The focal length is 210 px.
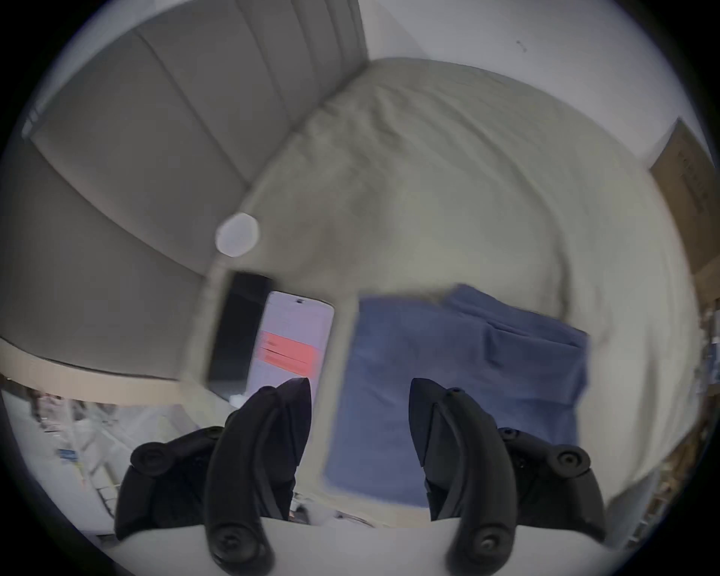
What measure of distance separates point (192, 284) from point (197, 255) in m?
0.04

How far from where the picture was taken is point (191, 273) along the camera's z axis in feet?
0.75

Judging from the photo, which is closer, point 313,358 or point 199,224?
point 313,358

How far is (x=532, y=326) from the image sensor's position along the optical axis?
16.4 cm

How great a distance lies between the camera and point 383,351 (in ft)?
0.59

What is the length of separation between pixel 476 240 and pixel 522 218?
0.08m

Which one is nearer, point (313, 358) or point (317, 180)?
point (313, 358)

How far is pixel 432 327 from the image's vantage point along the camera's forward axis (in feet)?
0.60

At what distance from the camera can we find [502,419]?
0.15m

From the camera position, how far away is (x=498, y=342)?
16.7 cm

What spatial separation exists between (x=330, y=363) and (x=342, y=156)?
283mm

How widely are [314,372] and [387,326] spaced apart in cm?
8.1

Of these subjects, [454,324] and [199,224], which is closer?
[454,324]

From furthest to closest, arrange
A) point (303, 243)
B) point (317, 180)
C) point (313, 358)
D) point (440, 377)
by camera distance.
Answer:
point (317, 180) > point (303, 243) > point (313, 358) > point (440, 377)

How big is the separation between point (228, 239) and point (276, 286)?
0.11 metres

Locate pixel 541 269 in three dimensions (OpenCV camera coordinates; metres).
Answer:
(0.204, -0.022, 0.182)

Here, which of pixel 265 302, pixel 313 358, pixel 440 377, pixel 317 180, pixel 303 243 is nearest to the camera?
pixel 440 377

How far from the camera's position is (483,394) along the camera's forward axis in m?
0.16

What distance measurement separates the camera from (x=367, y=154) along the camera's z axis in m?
0.27

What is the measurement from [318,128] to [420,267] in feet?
1.09

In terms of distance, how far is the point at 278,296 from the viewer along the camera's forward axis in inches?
8.56

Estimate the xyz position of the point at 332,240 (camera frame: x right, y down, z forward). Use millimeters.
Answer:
(-31, -55, 235)

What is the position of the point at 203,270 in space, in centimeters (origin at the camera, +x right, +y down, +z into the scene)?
(-22.1, -2.5, 24.7)
